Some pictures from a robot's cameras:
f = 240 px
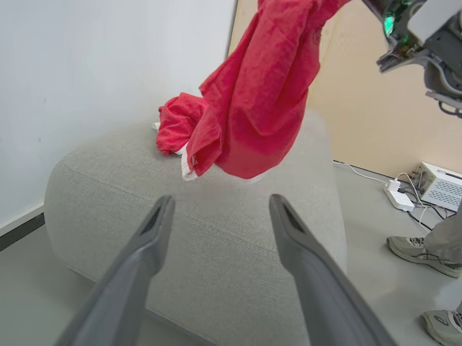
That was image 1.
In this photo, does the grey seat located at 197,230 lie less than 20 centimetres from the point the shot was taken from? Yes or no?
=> no
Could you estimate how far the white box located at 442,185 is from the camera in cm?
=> 119.1 centimetres
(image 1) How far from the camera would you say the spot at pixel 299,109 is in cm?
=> 24.3 centimetres
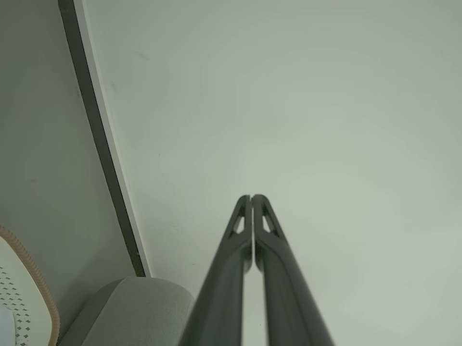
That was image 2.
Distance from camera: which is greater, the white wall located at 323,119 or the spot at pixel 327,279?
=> the spot at pixel 327,279
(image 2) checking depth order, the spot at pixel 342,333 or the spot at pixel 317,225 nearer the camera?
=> the spot at pixel 317,225
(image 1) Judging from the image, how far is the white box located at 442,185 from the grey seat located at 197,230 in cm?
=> 139.3 centimetres
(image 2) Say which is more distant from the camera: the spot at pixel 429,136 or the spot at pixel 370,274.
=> the spot at pixel 370,274
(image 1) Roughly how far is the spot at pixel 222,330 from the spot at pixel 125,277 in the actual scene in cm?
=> 38.7 centimetres
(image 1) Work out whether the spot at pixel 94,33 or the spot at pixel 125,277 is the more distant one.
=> the spot at pixel 94,33
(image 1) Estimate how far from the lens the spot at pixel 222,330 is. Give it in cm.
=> 37.4 centimetres
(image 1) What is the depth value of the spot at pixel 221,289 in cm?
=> 34.0 centimetres
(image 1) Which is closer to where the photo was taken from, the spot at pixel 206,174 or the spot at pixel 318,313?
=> the spot at pixel 318,313
